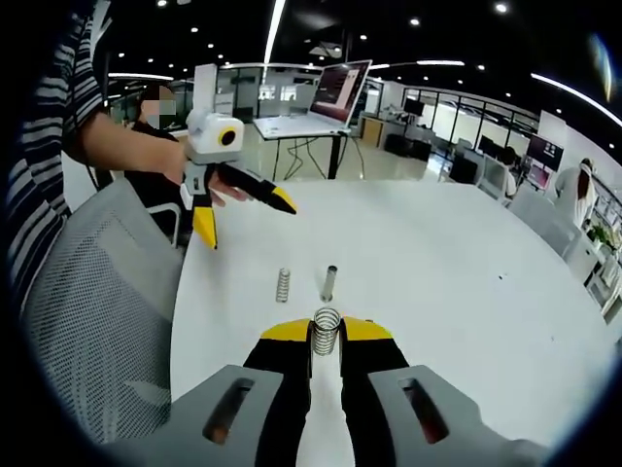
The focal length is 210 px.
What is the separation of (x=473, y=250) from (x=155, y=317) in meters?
0.62

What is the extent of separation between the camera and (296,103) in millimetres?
4523

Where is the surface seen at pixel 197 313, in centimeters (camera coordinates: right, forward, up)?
(-15.8, 21.9, -10.9)

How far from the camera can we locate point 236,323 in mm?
220

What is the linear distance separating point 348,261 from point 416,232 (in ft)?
0.66

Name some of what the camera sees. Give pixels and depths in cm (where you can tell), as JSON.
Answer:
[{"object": "pin", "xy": [329, 283], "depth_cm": 24.6}, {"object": "held spring", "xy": [328, 339], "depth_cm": 11.5}, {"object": "grey mesh chair", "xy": [97, 293]}]

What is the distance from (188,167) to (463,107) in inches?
238.54

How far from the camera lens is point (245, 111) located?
4.28 meters

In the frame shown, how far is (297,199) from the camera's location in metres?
0.50

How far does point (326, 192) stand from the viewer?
21.63 inches

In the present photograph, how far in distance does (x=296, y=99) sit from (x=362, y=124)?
180.0 cm

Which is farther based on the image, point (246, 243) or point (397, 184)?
point (397, 184)

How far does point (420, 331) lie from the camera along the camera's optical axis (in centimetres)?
22.8

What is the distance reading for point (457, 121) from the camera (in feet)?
12.82

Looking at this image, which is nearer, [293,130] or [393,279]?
[393,279]

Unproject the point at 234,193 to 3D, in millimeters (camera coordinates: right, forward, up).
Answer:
(-134, 304, 59)

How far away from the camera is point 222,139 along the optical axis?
0.23m

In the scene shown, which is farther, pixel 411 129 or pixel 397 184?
pixel 411 129
